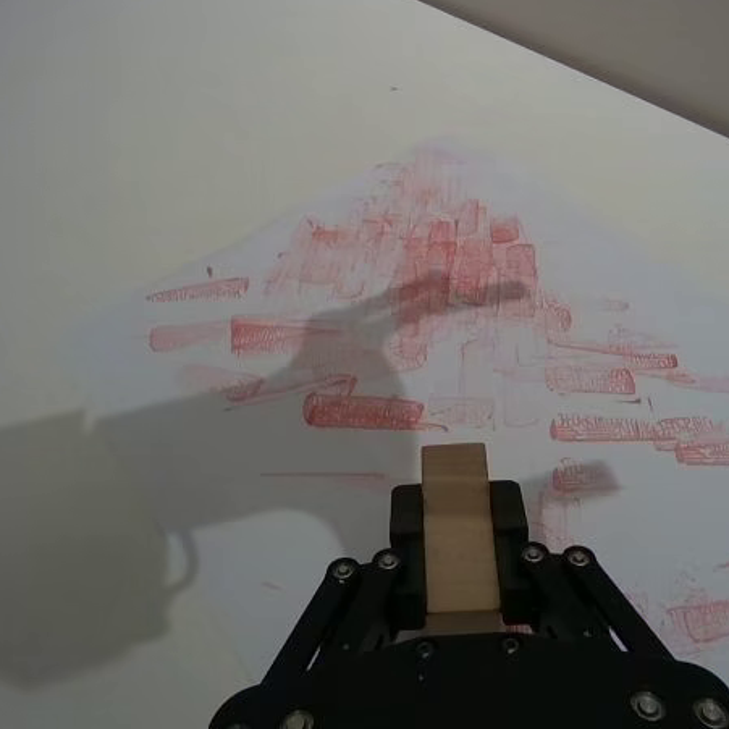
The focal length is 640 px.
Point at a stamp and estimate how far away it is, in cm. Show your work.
Location: (453, 472)
Opposite edges: (424, 539), (493, 536)
Size in pixels = √((493 − 424)² + (539 − 536)²) = 69 px
True size ≈ 1.7 cm
Depth = focal length × true size ÷ size in pixels = 640 × 1.7 ÷ 69 = 15.8 cm
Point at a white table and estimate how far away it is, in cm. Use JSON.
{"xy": [117, 97], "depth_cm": 35.3}
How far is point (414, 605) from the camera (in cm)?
14.1
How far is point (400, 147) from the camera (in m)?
0.32
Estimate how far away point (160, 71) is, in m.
0.37
